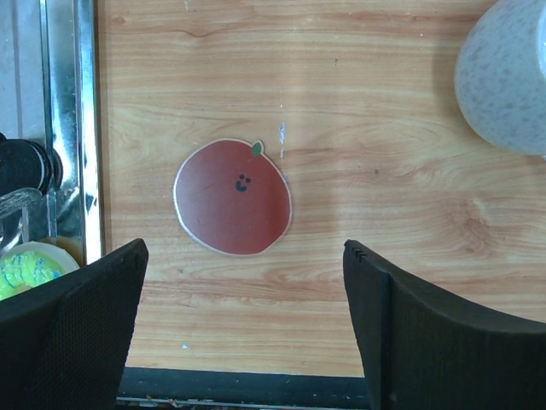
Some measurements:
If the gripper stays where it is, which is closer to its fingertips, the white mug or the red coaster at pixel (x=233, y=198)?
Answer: the red coaster
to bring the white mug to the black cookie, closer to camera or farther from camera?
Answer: farther
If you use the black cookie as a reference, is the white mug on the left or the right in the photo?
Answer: right
